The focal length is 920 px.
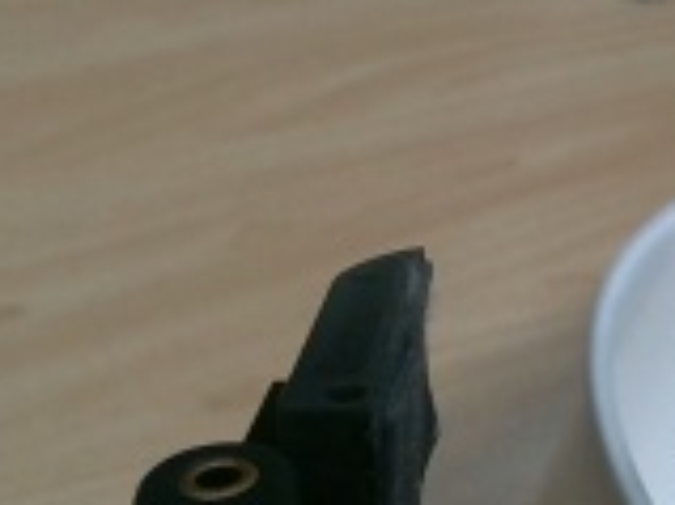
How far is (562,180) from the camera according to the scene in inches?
13.22

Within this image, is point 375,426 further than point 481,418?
No

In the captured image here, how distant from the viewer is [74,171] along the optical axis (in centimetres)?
32.2

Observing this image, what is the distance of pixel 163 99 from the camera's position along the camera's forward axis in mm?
352

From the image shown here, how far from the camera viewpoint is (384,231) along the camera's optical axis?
12.21 inches

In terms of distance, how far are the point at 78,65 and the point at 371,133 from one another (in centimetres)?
11.1

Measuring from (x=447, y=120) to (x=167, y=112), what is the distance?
103mm

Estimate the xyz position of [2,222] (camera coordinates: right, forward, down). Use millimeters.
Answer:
(-101, 303, -9)

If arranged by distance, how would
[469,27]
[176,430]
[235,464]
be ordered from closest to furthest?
[235,464] < [176,430] < [469,27]

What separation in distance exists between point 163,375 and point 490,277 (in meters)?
0.106

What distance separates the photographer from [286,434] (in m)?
0.077

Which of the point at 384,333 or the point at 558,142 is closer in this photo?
the point at 384,333

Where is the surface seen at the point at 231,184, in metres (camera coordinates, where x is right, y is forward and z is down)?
(-0.034, 0.321, -0.022)

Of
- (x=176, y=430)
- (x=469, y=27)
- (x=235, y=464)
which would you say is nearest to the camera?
(x=235, y=464)

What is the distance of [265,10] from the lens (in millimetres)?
399

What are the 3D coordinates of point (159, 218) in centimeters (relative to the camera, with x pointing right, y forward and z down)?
(-5.5, 30.8, -1.0)

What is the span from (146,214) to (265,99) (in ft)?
0.243

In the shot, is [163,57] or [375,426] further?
[163,57]

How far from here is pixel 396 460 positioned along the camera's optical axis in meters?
0.079

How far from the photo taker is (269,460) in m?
0.074

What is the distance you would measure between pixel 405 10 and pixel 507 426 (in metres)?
0.219

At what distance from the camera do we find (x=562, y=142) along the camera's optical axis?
351 mm

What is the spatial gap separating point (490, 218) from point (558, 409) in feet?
0.268
